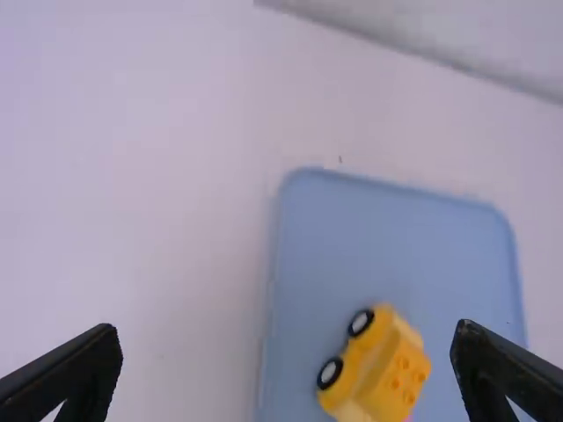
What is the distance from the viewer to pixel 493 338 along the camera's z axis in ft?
0.257

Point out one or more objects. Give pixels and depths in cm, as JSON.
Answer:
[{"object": "yellow taxi", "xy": [375, 358], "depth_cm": 26.8}]

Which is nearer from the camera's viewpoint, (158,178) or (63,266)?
(63,266)

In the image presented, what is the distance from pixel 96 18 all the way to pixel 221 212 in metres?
0.213

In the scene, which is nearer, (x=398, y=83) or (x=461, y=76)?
(x=398, y=83)

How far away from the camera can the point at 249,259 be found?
29.9cm

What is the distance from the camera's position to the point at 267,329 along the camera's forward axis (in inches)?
11.30

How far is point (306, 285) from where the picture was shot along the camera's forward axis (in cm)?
30.7

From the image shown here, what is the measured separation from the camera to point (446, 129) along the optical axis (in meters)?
0.411

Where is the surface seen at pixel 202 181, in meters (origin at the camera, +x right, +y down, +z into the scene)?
(-0.070, -0.030, 0.304)

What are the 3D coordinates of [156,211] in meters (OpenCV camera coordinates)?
(-0.105, -0.003, 0.286)

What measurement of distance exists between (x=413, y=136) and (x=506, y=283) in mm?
190

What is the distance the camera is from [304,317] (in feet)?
0.980

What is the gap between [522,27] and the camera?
0.387 meters

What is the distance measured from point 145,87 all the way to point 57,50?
0.077 m

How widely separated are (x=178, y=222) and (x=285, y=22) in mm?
254

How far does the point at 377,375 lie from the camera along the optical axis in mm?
253

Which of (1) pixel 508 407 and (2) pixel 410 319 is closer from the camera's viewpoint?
(1) pixel 508 407
